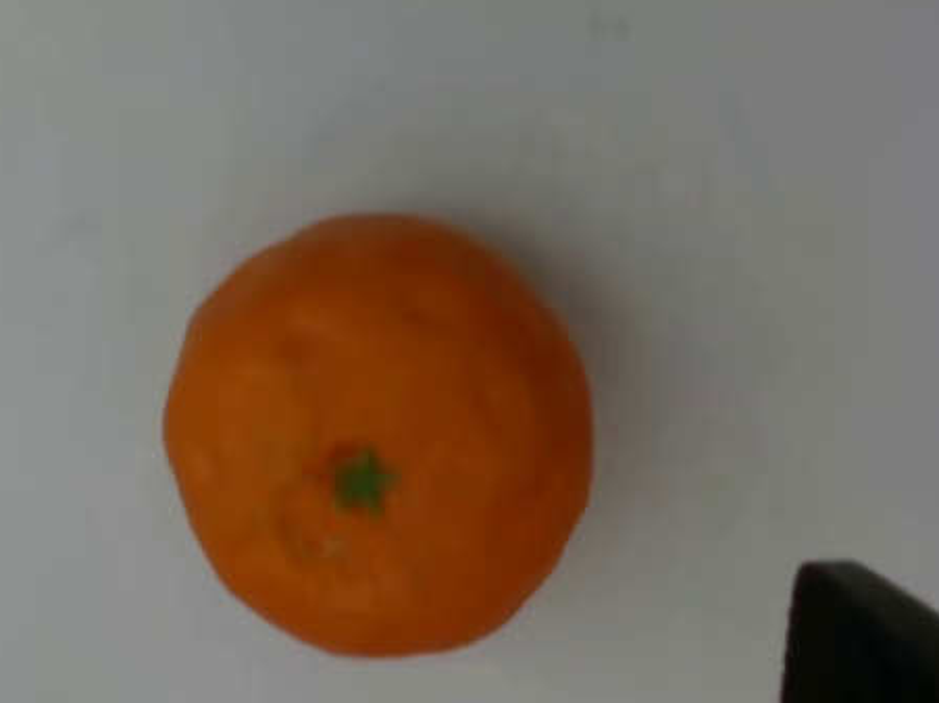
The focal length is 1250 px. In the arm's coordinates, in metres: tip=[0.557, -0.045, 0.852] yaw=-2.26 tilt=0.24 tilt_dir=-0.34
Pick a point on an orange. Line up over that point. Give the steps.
Orange: pixel (377, 427)
Spot straight below the gripper: (366, 444)
Error right in the image ≈ 0.002 m
Error up in the image ≈ 0.003 m
Image right, in the arm's axes = (cos(yaw), sin(yaw)) = (cos(-2.26), sin(-2.26)) = (-0.636, -0.772)
Image up, in the arm's axes = (-sin(yaw), cos(yaw)) = (0.772, -0.636)
Move = error right × image right + error up × image up = 0.002 × (-0.636, -0.772) + 0.003 × (0.772, -0.636) = (0.001, -0.003) m
Target = tip + move = (0.557, -0.045) + (0.001, -0.003) = (0.558, -0.048) m
Length of the move = √(0.001² + (-0.003)²) = 0.003 m
Lined up to begin with (within 0.02 m)? 0.003 < 0.02, so yes
